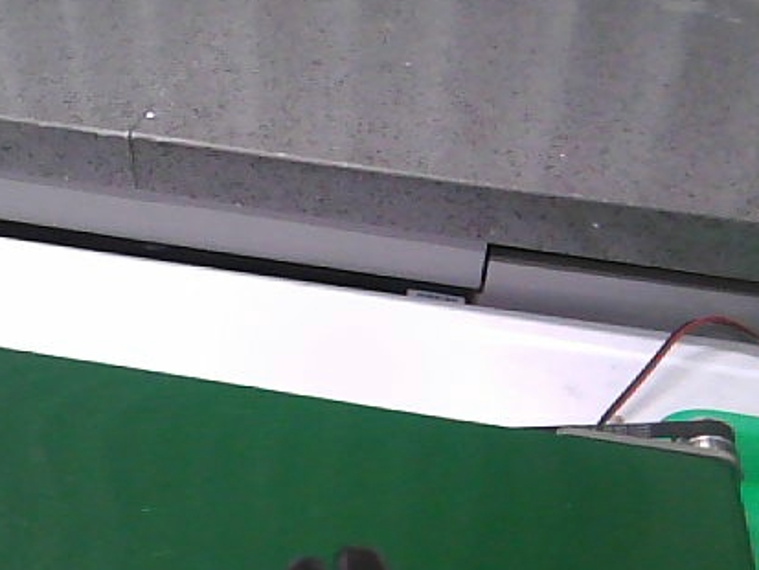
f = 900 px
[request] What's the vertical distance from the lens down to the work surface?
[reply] 35.4cm
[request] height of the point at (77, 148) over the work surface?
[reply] 8.2cm
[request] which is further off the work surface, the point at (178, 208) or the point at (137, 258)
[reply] the point at (178, 208)
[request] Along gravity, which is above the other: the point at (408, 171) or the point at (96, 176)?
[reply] the point at (408, 171)
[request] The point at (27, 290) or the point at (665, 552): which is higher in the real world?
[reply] the point at (665, 552)
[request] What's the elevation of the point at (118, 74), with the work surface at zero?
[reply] 9.5cm
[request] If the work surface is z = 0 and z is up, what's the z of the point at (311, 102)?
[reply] 9.5cm
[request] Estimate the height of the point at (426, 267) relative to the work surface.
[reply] 1.9cm
